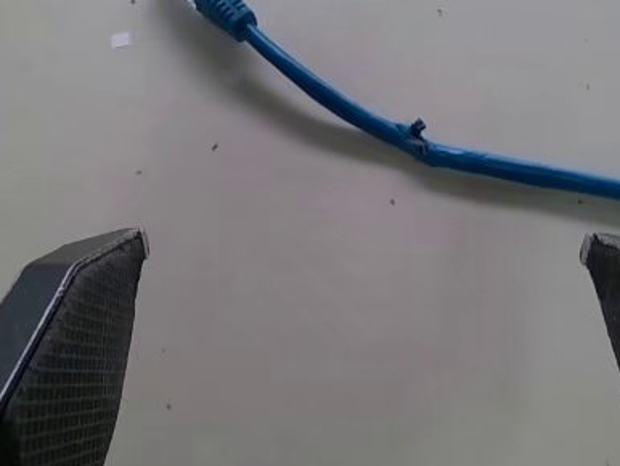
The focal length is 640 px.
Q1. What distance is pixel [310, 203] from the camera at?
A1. 0.166 m

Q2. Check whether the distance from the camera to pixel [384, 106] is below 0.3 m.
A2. yes

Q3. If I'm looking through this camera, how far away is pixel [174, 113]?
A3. 0.177 m

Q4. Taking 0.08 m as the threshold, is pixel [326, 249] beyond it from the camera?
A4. yes

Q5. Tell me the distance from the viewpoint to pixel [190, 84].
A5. 0.181 m

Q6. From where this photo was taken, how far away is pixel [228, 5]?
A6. 0.176 m

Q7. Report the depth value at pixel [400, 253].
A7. 0.160 m

